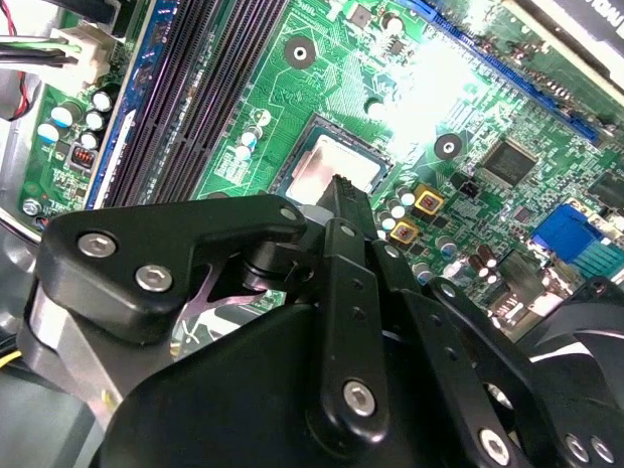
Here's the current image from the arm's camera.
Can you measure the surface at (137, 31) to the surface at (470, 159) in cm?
14.5 centimeters
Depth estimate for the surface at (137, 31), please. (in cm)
14.5 centimeters
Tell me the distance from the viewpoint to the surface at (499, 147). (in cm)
17.3 centimeters
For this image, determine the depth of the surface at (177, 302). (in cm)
7.2 centimeters
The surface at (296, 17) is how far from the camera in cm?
14.5 centimeters
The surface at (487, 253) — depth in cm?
19.7 centimeters
